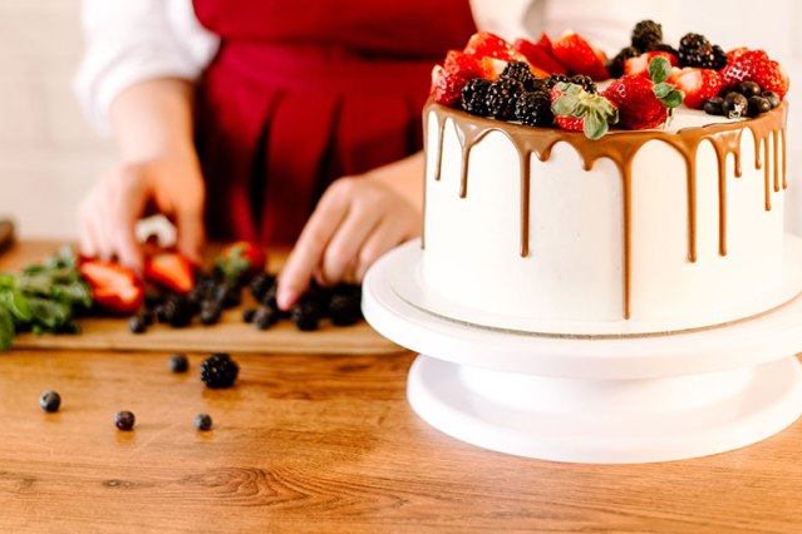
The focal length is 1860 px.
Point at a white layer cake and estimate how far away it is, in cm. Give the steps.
Pixel: (596, 227)
Edges: (427, 227), (781, 223)
Size in pixels = sqrt((781 - 427)^2 + (227 - 223)^2) = 354 px
True size: about 20.2 cm
Depth = focal length * true size / size in pixels = 1860 * 20.2 / 354 = 106.1 cm
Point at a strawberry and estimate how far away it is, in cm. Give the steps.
Pixel: (645, 97)
Edges: (619, 114), (670, 73)
Size in pixels = sqrt((670 - 619)^2 + (114 - 73)^2) = 65 px
True size: about 3.7 cm
Depth = focal length * true size / size in pixels = 1860 * 3.7 / 65 = 105.9 cm
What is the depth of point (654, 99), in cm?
104.2
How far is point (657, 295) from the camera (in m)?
1.056
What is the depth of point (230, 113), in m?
1.557
